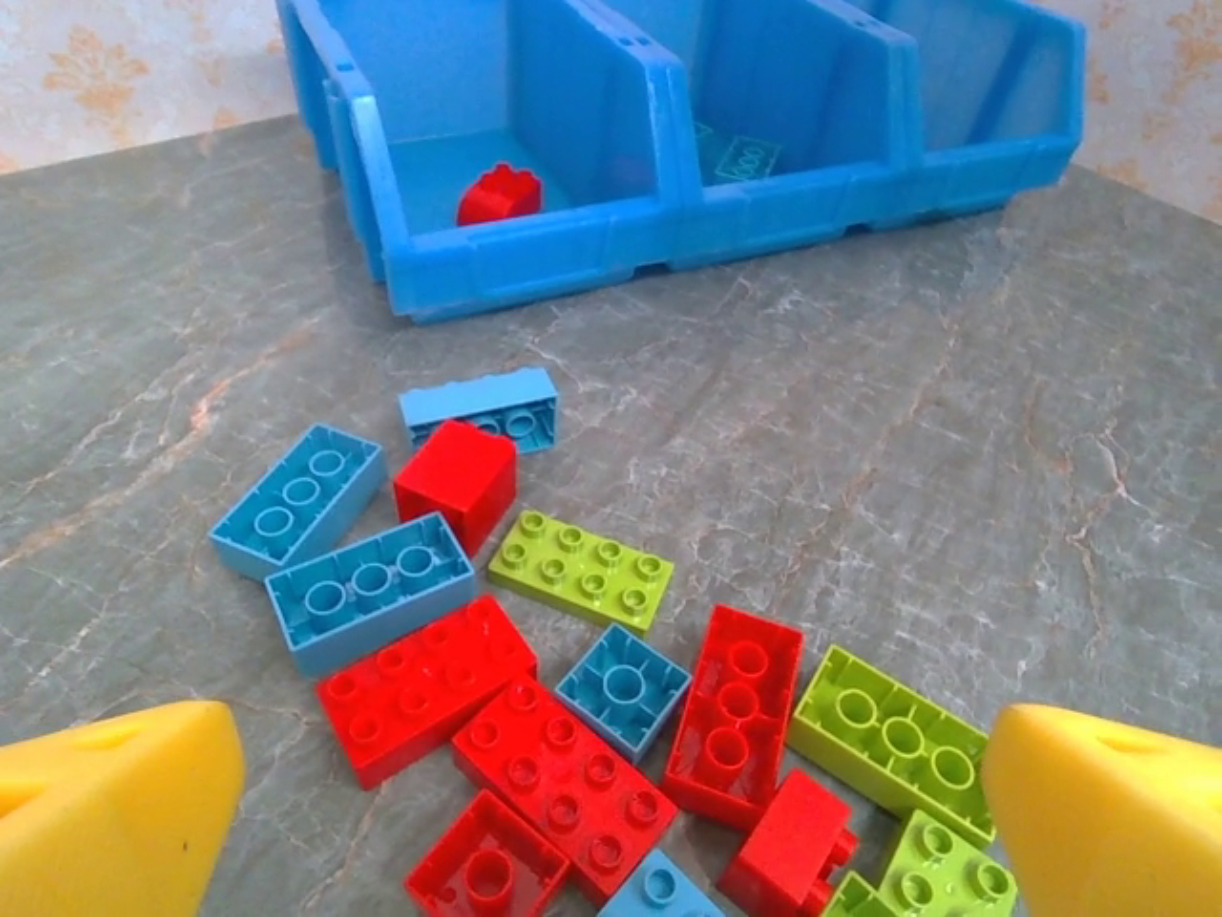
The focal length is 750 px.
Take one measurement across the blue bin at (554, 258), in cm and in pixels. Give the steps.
Actual span ≈ 49.3 cm
Edges: (321, 161), (1068, 161)
Span in pixels = 1068 - 321 = 747 px
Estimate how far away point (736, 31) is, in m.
0.526
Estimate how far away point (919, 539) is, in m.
0.316
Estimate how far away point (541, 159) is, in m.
0.509
